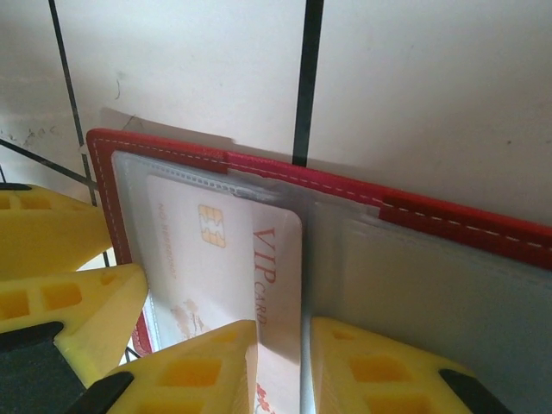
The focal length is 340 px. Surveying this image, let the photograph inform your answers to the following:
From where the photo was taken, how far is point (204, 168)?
3.71 inches

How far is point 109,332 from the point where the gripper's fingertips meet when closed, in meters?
0.056

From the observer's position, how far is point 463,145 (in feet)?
0.198

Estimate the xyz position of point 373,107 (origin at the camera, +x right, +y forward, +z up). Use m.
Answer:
(0.019, 0.067, 0.020)

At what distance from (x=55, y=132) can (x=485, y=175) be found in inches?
6.27

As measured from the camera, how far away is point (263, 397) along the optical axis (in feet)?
0.364

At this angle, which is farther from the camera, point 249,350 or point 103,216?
point 103,216

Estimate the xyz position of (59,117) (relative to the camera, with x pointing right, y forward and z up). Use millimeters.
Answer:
(-88, 138, 38)

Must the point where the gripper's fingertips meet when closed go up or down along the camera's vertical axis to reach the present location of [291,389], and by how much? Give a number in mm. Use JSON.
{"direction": "down", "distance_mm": 19}

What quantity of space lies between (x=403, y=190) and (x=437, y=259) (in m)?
0.015

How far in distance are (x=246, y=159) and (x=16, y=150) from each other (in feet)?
0.515

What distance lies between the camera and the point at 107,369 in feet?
0.351

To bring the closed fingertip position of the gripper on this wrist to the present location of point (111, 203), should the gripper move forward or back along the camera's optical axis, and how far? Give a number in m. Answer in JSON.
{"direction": "forward", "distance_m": 0.029}

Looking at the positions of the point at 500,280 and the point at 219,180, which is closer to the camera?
the point at 500,280

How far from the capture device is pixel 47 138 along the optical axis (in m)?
0.152

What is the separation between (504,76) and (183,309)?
112 millimetres

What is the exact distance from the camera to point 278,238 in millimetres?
84

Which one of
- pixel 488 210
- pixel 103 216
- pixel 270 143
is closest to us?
pixel 488 210

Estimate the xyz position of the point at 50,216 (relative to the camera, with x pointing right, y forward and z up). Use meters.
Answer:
(-0.086, 0.129, -0.002)

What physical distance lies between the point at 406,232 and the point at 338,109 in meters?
0.029

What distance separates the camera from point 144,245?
0.121 m

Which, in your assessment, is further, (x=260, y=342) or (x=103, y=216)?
(x=103, y=216)

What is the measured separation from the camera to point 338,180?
75 mm

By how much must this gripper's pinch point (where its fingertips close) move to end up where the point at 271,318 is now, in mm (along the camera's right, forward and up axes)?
(-3, 3, 4)

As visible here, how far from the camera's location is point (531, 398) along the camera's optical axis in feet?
0.219

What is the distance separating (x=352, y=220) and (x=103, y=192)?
0.303 ft

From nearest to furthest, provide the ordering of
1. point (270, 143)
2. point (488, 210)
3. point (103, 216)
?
point (488, 210) → point (270, 143) → point (103, 216)
